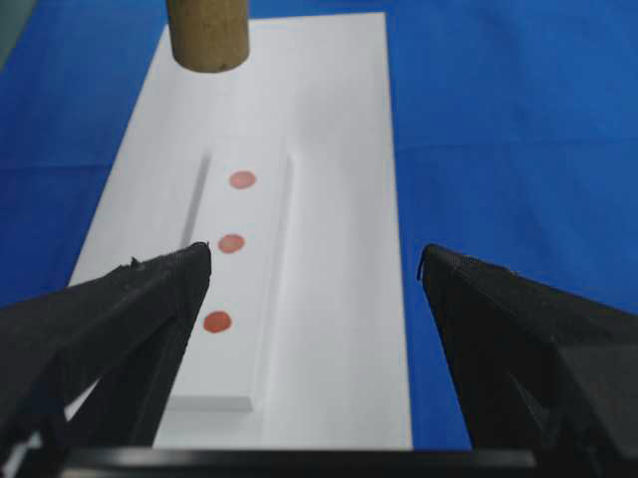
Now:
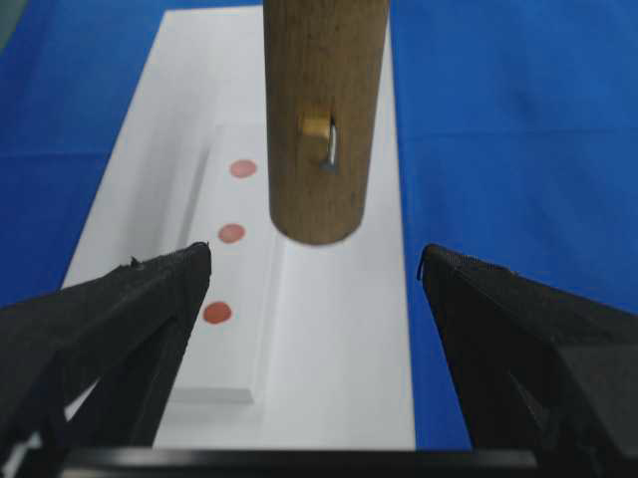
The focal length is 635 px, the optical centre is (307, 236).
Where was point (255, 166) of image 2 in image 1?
[255, 177]
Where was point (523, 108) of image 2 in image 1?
[518, 119]
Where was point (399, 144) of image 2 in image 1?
[396, 156]
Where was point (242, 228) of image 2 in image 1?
[242, 238]
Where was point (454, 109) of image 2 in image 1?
[449, 121]
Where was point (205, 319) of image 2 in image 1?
[205, 327]
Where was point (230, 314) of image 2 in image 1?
[230, 323]
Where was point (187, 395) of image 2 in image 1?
[187, 404]
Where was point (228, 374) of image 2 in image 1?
[228, 382]
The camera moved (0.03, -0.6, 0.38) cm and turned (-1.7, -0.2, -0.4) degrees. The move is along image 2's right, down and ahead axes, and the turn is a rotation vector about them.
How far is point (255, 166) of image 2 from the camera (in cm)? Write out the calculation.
In image 1: (255, 177)
Lens distortion: small
With the camera's turn undone = (255, 177) rotated by (1.7, 0.2, 0.4) degrees = (258, 158)
Parallax in y = 158 − 166 = -8 px, too small to triangulate
Depth ≈ 44.9 cm
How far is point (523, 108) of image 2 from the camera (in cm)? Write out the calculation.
In image 1: (518, 119)
Lens distortion: small
With the camera's turn undone = (518, 119) rotated by (1.7, 0.2, 0.4) degrees = (523, 101)
Parallax in y = 101 − 108 = -7 px, too small to triangulate
Depth ≈ 50.4 cm
